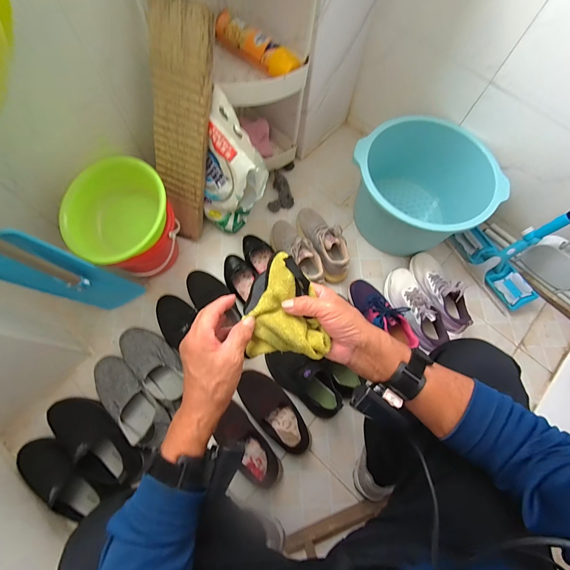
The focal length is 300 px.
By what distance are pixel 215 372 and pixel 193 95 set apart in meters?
0.619

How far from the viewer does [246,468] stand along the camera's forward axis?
2.222 feet

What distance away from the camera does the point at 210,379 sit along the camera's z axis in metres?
0.325

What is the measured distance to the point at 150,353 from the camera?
75.4cm

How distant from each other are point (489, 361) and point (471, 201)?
627mm

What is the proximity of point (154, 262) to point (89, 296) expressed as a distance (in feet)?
0.542

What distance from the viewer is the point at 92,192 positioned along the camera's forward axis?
665 mm

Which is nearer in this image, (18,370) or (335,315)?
(335,315)

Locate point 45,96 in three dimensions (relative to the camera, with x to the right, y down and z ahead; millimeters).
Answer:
(-483, -379, 599)

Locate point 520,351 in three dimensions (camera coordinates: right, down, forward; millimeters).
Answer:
(671, 189, 849)

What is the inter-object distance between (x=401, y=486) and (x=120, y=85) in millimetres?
985

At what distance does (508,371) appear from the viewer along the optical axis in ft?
1.390

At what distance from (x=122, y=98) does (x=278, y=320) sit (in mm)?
709

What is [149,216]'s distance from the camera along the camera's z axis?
0.735m

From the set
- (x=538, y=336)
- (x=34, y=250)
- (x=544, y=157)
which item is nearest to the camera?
(x=34, y=250)

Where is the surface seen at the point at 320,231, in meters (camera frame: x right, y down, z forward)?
(0.101, -0.152, 0.838)

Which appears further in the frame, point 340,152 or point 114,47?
point 340,152

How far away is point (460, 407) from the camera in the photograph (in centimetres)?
33.0

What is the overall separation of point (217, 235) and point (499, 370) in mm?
770

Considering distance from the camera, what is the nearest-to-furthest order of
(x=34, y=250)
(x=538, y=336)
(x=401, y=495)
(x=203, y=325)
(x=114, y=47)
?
(x=203, y=325)
(x=401, y=495)
(x=34, y=250)
(x=114, y=47)
(x=538, y=336)

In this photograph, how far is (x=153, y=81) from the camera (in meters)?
0.663

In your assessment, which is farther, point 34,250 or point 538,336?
point 538,336

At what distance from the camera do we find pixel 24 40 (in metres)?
0.526
